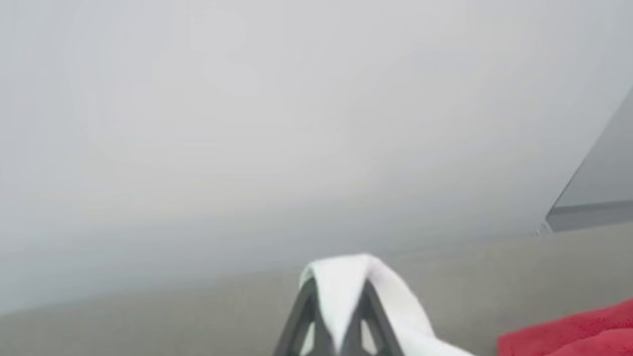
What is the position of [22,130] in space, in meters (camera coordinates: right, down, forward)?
(-0.300, -0.047, 0.528)

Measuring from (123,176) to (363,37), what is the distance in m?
0.318

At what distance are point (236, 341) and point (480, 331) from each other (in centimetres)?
24.4

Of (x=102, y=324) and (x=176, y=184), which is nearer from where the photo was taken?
(x=102, y=324)

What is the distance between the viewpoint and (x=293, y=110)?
0.578 m

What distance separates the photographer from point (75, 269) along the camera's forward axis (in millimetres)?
711

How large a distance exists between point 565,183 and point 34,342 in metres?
0.767

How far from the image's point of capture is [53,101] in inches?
20.07

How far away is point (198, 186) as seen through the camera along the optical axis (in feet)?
2.093

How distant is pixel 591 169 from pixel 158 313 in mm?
802

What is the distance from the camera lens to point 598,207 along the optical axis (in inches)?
38.90

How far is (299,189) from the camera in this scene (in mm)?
682

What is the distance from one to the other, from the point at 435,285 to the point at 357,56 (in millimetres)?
259

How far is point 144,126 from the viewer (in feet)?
1.822

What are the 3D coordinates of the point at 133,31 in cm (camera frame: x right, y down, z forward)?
(-16.4, -13.0, 47.4)

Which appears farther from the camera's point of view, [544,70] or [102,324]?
[544,70]

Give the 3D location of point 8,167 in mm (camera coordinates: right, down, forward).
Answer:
(-334, -11, 556)

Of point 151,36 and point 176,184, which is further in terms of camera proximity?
point 176,184

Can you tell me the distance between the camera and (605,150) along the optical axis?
861 millimetres

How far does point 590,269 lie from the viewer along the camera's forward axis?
55.6 cm

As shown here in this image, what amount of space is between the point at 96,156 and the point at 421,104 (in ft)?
1.239
